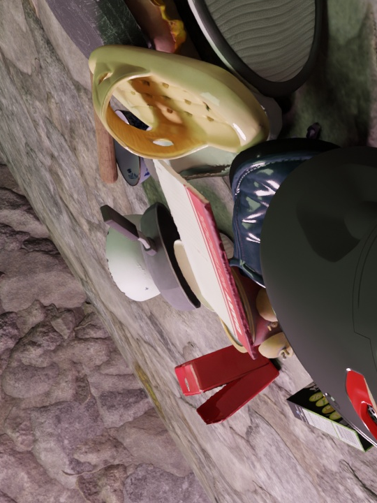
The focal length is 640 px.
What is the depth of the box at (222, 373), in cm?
102.7
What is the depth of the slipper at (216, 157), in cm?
68.4
